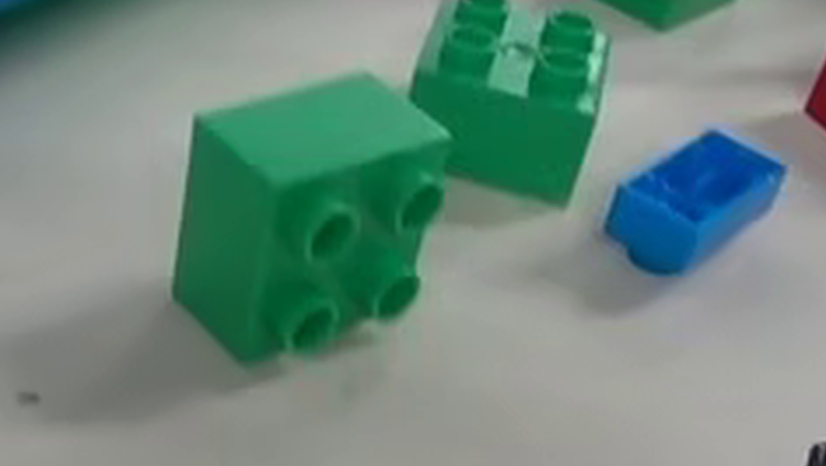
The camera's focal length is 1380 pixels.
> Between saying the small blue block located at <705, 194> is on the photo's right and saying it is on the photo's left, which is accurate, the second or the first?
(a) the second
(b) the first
b
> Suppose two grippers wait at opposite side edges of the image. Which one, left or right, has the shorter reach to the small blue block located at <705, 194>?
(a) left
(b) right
b
